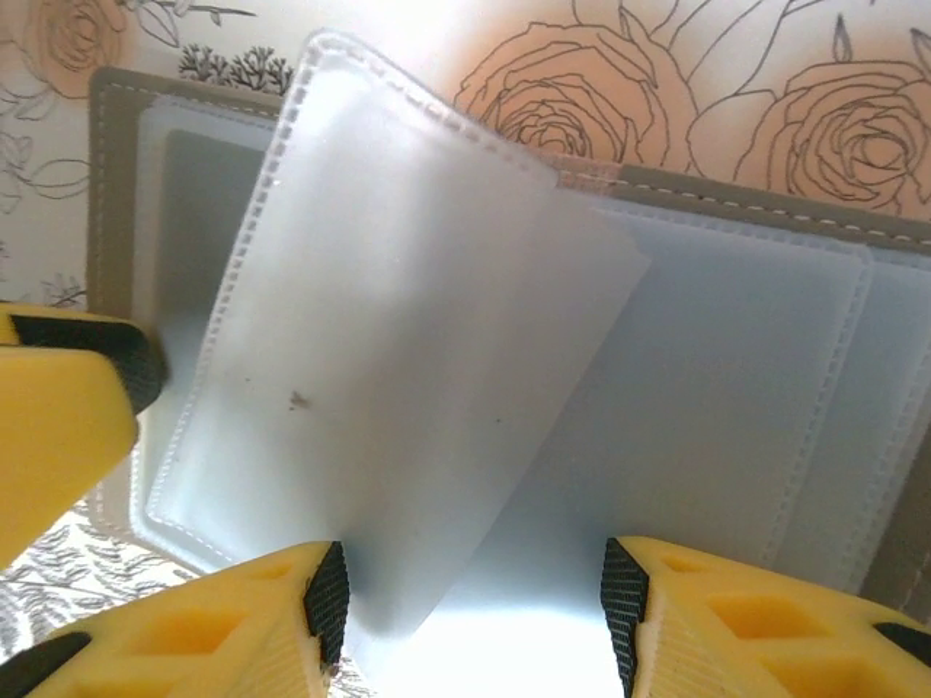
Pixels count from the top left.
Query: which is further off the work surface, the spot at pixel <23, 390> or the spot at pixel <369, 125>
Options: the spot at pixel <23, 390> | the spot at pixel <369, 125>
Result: the spot at pixel <23, 390>
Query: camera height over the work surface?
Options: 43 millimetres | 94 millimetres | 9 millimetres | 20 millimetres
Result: 94 millimetres
